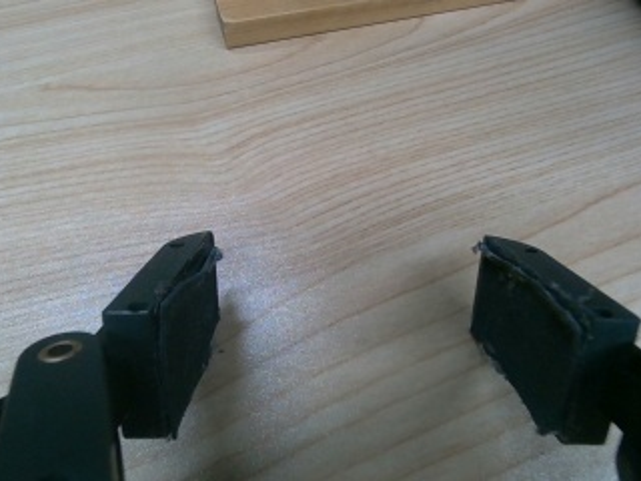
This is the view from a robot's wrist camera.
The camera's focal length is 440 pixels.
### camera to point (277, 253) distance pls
0.116 m

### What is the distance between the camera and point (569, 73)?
0.158 m

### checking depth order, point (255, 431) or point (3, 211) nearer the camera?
point (255, 431)

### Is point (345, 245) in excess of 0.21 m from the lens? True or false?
false

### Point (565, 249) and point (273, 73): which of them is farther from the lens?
point (273, 73)

